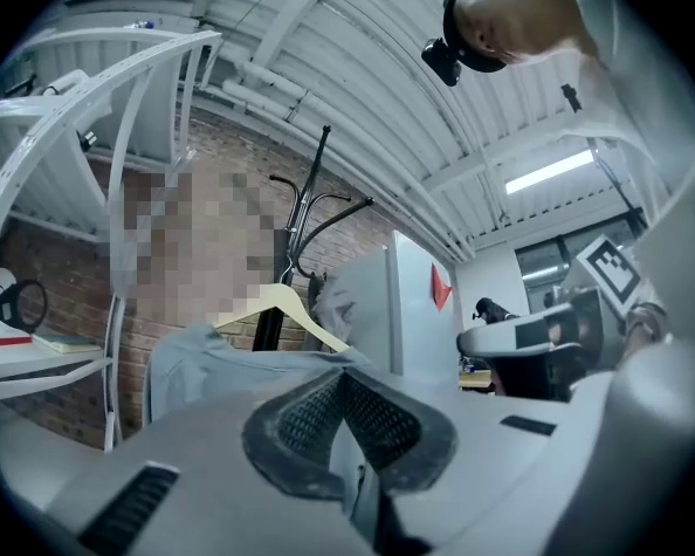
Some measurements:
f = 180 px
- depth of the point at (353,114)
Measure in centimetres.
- Approx. 118.2 cm.
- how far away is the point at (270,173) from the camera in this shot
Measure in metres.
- Approx. 1.004 m.
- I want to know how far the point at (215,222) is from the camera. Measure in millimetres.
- Approx. 732 mm.
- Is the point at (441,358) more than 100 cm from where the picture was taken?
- No.
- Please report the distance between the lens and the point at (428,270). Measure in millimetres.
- Approx. 648 mm.
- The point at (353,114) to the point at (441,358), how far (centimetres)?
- Approx. 182.5 cm.
